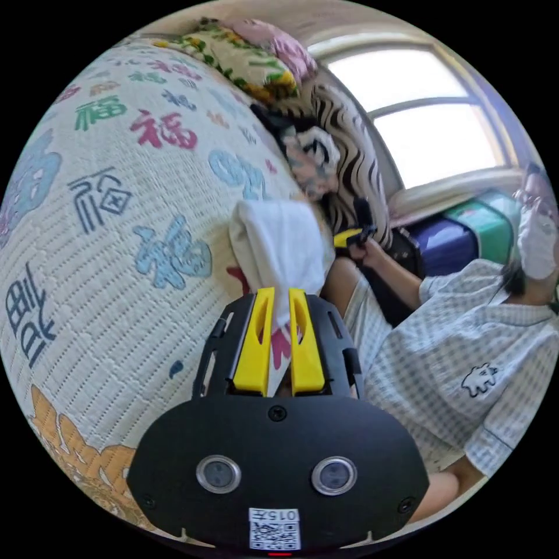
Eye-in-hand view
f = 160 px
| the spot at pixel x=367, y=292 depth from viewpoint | 48.7 centimeters |
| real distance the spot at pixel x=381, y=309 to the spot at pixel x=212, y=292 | 52.1 centimeters |
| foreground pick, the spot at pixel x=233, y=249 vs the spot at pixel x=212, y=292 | the spot at pixel x=212, y=292 |
